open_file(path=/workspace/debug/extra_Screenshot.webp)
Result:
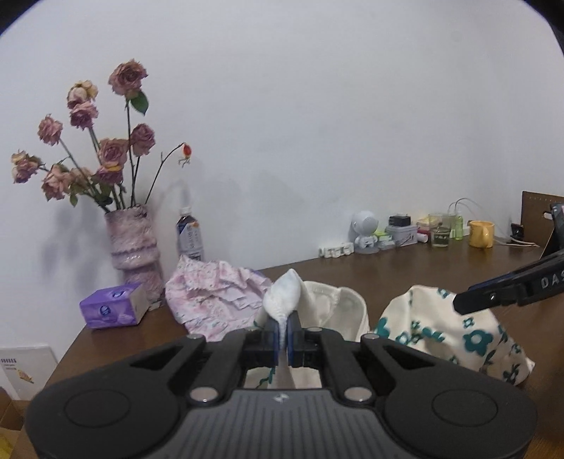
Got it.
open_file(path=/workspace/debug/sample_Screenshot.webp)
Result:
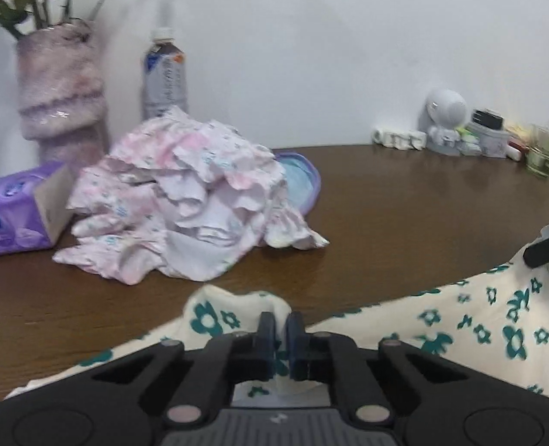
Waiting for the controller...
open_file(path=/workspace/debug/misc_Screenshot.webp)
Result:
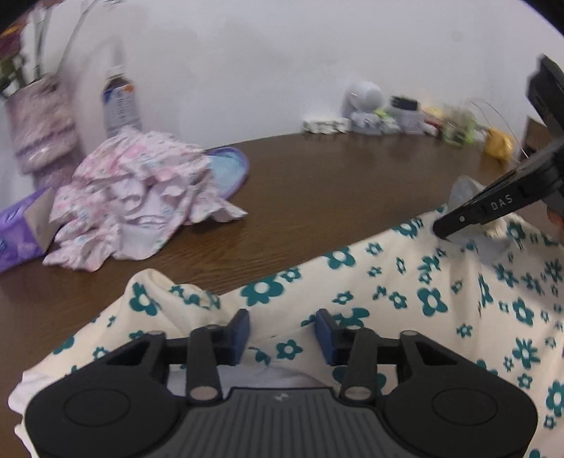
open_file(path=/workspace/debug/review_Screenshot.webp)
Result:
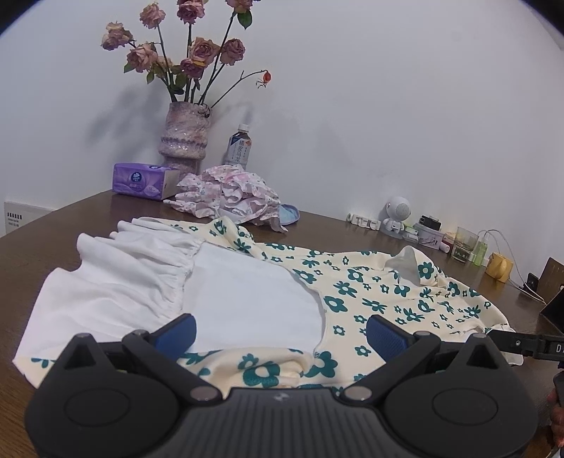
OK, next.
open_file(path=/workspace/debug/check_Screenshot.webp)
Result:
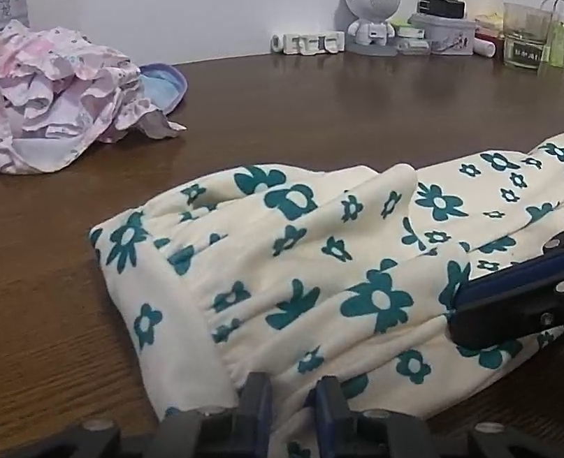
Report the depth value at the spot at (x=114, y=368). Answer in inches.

7.6 in

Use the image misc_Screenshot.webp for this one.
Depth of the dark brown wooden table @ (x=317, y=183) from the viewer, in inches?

13.4 in

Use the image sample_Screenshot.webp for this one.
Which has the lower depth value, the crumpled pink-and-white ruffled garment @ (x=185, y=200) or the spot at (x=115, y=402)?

The spot at (x=115, y=402)

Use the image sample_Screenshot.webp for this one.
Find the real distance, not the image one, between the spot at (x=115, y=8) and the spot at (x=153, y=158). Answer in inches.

12.3 in

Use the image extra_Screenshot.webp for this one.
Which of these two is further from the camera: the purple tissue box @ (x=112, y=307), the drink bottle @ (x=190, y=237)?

The drink bottle

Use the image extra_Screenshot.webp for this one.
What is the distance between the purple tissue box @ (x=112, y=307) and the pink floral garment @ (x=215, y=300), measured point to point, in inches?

8.9 in

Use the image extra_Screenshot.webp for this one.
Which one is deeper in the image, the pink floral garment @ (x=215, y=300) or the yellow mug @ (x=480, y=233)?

The yellow mug

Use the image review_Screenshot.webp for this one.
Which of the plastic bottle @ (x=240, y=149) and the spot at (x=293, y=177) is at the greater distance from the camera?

The spot at (x=293, y=177)

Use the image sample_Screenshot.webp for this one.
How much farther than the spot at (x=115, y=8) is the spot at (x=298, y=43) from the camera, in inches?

4.4 in

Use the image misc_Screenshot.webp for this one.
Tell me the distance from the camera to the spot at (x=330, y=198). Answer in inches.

12.1 in

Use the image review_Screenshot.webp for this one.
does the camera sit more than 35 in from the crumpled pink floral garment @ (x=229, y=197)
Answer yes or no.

No

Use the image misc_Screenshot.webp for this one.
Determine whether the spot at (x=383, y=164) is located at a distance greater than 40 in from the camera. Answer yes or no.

No

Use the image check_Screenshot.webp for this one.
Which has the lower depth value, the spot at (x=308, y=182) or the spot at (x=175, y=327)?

The spot at (x=175, y=327)

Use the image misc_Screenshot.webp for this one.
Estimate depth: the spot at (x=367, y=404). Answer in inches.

2.3 in

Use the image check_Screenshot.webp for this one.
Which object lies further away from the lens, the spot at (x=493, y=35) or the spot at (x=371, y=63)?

The spot at (x=493, y=35)

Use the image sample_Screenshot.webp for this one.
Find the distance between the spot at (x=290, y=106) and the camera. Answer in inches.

21.1 in

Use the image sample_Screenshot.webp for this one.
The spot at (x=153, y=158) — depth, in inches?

11.4 in

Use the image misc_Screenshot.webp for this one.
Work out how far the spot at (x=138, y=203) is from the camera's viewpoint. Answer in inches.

9.8 in

